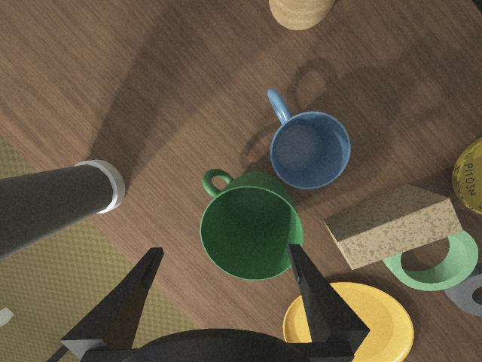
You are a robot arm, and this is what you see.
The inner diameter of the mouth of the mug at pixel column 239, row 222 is 9.6 cm.
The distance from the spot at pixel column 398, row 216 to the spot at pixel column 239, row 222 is 19.5 cm.
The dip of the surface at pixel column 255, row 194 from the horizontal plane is 0 degrees.
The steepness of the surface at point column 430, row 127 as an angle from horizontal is 0 degrees.
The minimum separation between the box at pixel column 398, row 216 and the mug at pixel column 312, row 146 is 7.4 cm.
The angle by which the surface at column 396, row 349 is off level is 28 degrees.
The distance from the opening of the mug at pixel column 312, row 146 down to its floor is 7.1 cm.
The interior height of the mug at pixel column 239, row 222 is 11.3 cm.
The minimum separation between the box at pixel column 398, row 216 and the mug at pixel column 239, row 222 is 5.5 cm.
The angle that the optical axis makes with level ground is 74 degrees.
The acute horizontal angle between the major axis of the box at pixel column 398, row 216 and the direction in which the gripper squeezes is 29 degrees.
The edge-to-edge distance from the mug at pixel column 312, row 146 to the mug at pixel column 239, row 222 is 0.7 cm.
